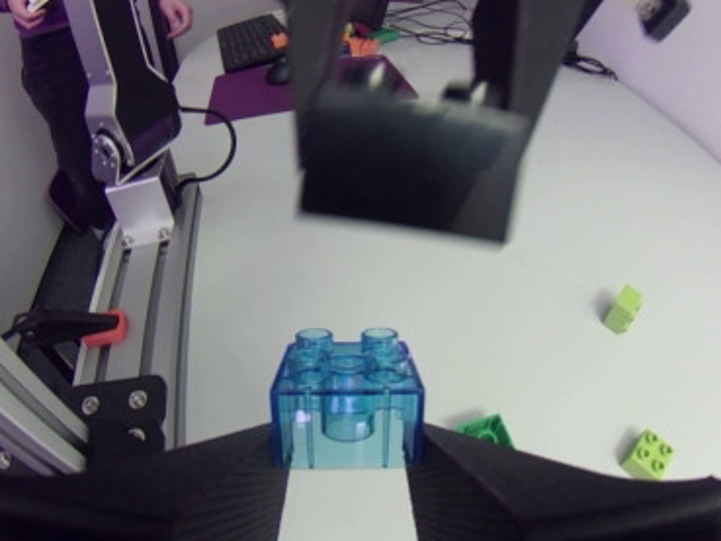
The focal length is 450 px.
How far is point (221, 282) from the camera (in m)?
0.407
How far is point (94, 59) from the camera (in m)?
0.276
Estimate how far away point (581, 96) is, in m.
0.707
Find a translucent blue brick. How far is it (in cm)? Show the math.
Position in the image: (346, 387)
Opposite edges: (270, 398), (423, 398)
Size in the image = 423 - 270 = 153 px
Actual size ~ 3.2 cm
Distance from the camera = focal length * actual size / size in the image = 450 * 3.2 / 153 = 9.4 cm
